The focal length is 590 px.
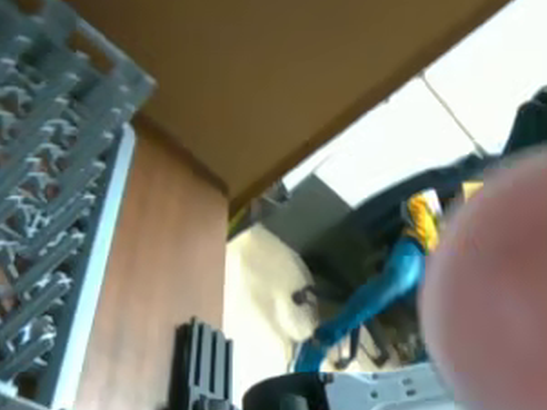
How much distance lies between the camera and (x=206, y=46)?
819 mm

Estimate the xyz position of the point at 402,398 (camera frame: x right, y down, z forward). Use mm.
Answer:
(104, 157, 461)

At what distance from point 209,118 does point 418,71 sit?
31.9cm

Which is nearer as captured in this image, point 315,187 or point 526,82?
point 526,82

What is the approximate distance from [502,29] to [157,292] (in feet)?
7.132

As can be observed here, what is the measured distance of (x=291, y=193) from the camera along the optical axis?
2937mm

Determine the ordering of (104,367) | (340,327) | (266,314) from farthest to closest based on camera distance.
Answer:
(266,314) → (340,327) → (104,367)

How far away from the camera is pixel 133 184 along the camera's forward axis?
2.556 feet

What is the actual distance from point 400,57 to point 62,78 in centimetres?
45.3

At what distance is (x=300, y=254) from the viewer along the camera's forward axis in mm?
3080

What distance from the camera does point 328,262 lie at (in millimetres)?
3033

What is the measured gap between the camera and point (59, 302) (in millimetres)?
542

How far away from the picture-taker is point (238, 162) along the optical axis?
0.953 m

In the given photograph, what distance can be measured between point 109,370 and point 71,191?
0.182 meters

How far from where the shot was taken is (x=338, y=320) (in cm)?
235.4

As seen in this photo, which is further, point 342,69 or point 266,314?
point 266,314

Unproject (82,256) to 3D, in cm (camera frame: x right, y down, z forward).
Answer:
(-17.6, 4.9, 58.6)

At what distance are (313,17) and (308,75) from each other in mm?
86

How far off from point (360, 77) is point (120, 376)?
21.17 inches

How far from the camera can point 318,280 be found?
3.067 metres

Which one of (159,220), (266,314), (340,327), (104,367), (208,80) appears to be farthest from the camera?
(266,314)

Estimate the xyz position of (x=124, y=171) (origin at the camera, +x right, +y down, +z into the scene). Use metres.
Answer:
(-0.169, -0.038, 0.725)

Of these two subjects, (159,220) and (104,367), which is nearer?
(104,367)
